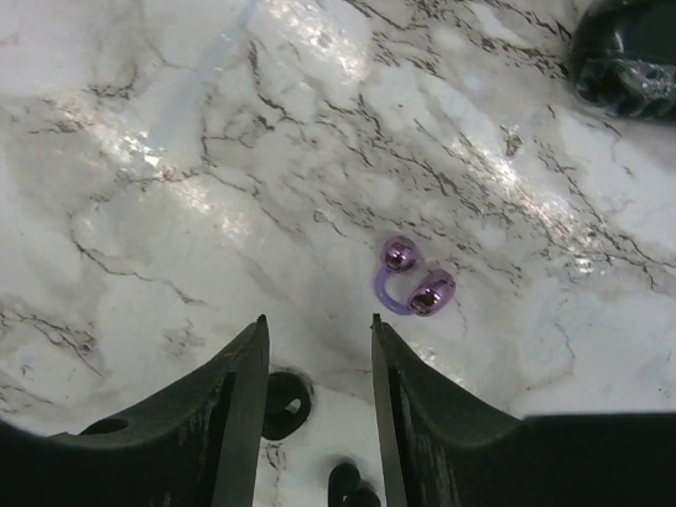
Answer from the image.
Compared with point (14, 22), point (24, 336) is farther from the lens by 2.9 cm.
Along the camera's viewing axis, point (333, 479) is 18.9 cm out.
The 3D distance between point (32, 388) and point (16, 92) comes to 11.8 cm.
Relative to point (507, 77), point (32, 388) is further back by 4.1 cm.
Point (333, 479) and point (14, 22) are 20.1 cm apart.
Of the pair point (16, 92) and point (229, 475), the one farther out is point (16, 92).
